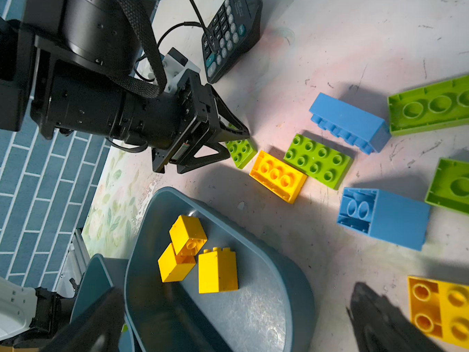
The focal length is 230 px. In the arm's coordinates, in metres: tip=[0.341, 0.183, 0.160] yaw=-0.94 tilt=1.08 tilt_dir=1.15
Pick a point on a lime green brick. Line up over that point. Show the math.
Lime green brick: pixel (467, 100)
Spot straight below the gripper: (350, 281)
Error right in the picture ≈ 0.104 m
Error up in the picture ≈ 0.112 m
Picture right, in the arm's axes = (cos(yaw), sin(yaw)) = (cos(-0.94), sin(-0.94)) = (0.590, -0.808)
Picture up, in the arm's axes = (-sin(yaw), cos(yaw)) = (0.808, 0.590)
Move = error right × picture right + error up × picture up = 0.104 × (0.590, -0.808) + 0.112 × (0.808, 0.590) = (0.152, -0.018) m
Target = tip + move = (0.341, 0.183) + (0.152, -0.018) = (0.493, 0.165) m
Length of the move = √(0.152² + (-0.018)²) = 0.153 m
Lined up to begin with (within 0.02 m)? 0.153 ≥ 0.02, so no
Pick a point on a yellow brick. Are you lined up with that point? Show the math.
Yellow brick: pixel (217, 262)
Spot straight below the gripper: (350, 281)
Error right in the picture ≈ -0.124 m
Error up in the picture ≈ 0.016 m
Picture right, in the arm's axes = (cos(yaw), sin(yaw)) = (cos(-0.94), sin(-0.94)) = (0.590, -0.808)
Picture up, in the arm's axes = (-sin(yaw), cos(yaw)) = (0.808, 0.590)
Move = error right × picture right + error up × picture up = -0.124 × (0.590, -0.808) + 0.016 × (0.808, 0.590) = (-0.060, 0.110) m
Target = tip + move = (0.341, 0.183) + (-0.060, 0.110) = (0.281, 0.293) m
Length of the move = √((-0.060)² + 0.110²) = 0.125 m
Lined up (within 0.02 m)? 0.125 ≥ 0.02, so no
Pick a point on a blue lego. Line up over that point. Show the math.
Blue lego: pixel (352, 124)
Spot straight below the gripper: (350, 281)
Error right in the picture ≈ 0.035 m
Error up in the picture ≈ 0.112 m
Picture right, in the arm's axes = (cos(yaw), sin(yaw)) = (cos(-0.94), sin(-0.94)) = (0.590, -0.808)
Picture up, in the arm's axes = (-sin(yaw), cos(yaw)) = (0.808, 0.590)
Move = error right × picture right + error up × picture up = 0.035 × (0.590, -0.808) + 0.112 × (0.808, 0.590) = (0.111, 0.038) m
Target = tip + move = (0.341, 0.183) + (0.111, 0.038) = (0.452, 0.221) m
Length of the move = √(0.111² + 0.038²) = 0.117 m
Lined up to begin with (within 0.02 m)? 0.117 ≥ 0.02, so no
